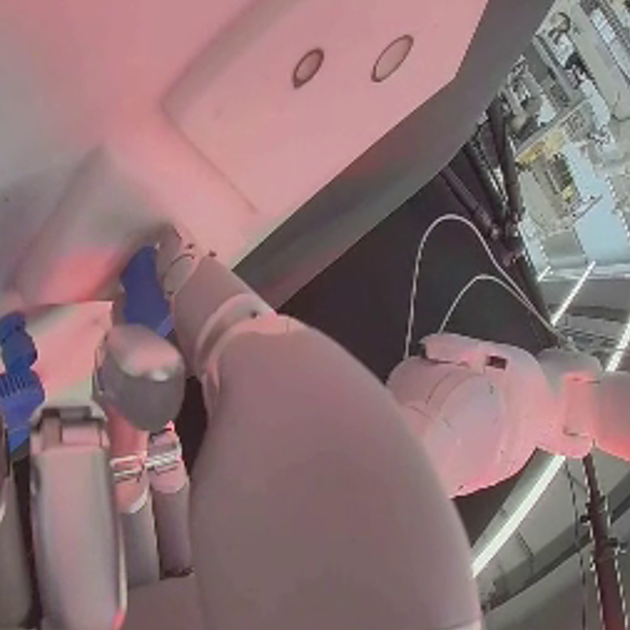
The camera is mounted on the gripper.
**how much behind the spot at pixel column 128, row 70 is the spot at pixel column 123, row 185
(a) 24 mm
(b) 35 mm**
a

**Where along the depth axis is the spot at pixel column 93, row 337, counting from the camera?
(a) 625 mm
(b) 396 mm
(c) 159 mm
(d) 251 mm**
c

**Camera distance of the spot at pixel column 170, row 100?
(a) 291 mm
(b) 189 mm
(c) 122 mm
(d) 79 mm**
d

